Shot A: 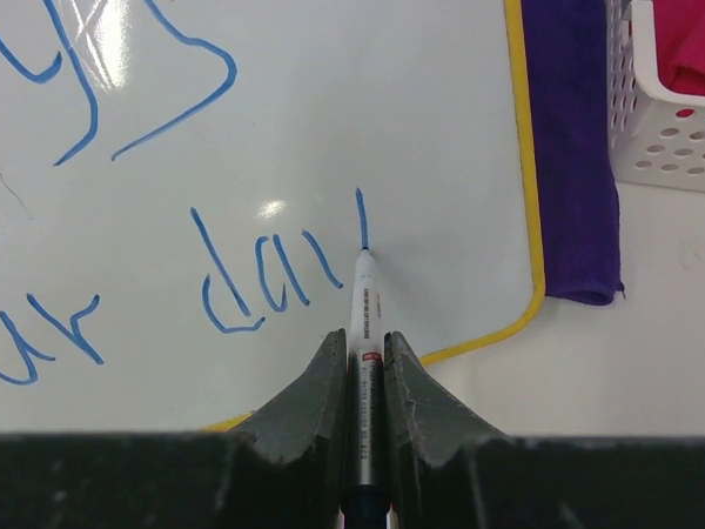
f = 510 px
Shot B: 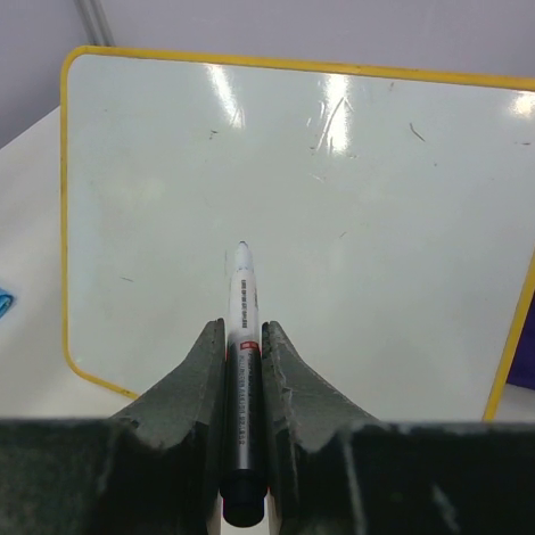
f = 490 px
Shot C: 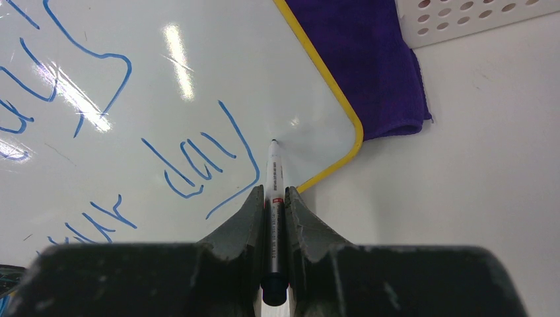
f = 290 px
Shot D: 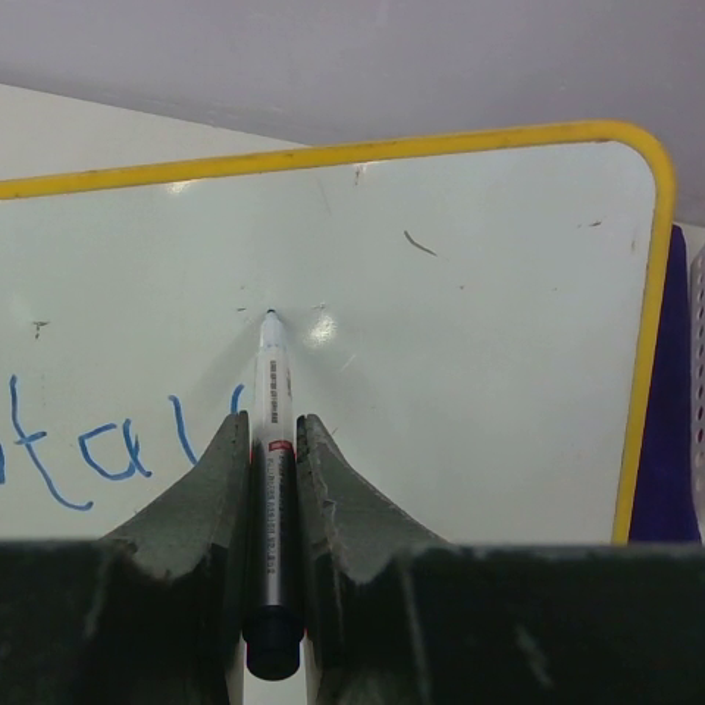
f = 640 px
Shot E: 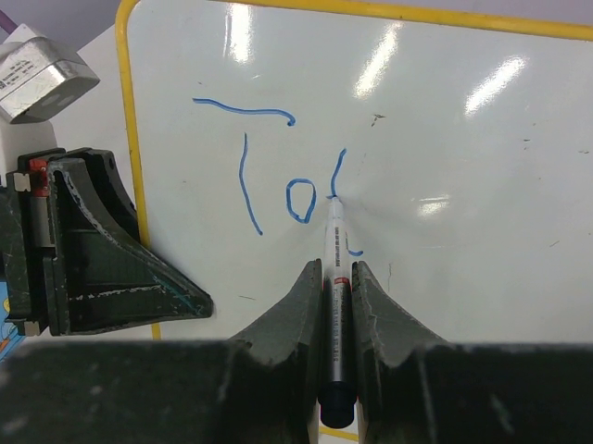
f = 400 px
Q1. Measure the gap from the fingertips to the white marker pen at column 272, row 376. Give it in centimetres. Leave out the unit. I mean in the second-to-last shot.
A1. 2.0

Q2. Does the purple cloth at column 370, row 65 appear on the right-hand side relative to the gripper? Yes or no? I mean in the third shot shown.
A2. yes

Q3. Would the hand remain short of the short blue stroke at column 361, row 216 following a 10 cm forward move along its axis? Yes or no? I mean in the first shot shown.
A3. no

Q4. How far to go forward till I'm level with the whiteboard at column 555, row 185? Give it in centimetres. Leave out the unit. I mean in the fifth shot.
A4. 6.6

